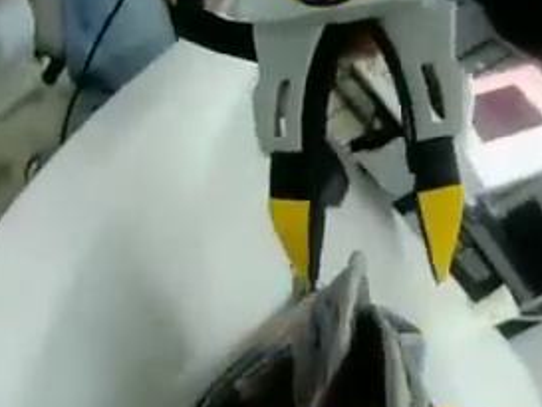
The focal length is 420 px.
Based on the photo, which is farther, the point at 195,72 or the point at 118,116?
the point at 195,72

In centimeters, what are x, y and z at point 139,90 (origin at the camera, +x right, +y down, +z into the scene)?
(-10.5, -8.4, 30.6)

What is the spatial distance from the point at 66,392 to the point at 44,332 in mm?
26

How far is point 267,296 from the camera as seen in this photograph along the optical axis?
301 mm

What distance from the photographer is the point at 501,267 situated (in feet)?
7.005

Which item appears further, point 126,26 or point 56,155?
point 126,26

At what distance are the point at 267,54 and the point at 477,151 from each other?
1.557ft

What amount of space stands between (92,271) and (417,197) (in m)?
0.162

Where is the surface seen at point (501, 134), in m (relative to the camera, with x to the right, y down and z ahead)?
(0.339, -0.109, 0.556)

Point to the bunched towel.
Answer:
[332, 340]

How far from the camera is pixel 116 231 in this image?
8.87 inches

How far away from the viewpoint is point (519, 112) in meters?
0.576

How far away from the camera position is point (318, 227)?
0.207 metres

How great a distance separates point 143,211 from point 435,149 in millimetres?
171

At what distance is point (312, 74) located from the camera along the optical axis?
0.611 feet

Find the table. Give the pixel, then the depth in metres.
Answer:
(70,380), 0.157 metres

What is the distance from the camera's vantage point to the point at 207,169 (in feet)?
1.078

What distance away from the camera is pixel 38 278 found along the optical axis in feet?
0.562

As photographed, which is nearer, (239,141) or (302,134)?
(302,134)
